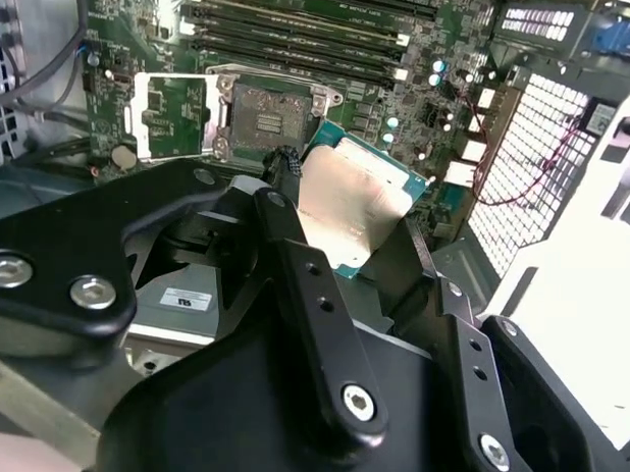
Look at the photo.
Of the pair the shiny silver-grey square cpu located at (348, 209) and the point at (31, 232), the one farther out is the shiny silver-grey square cpu located at (348, 209).
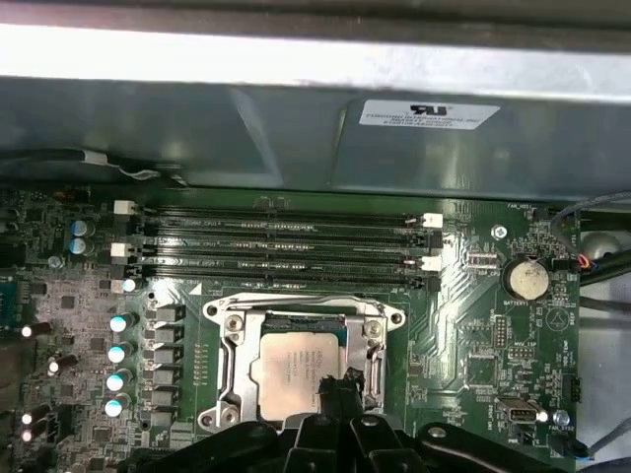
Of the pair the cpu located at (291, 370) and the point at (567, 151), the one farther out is the cpu located at (291, 370).
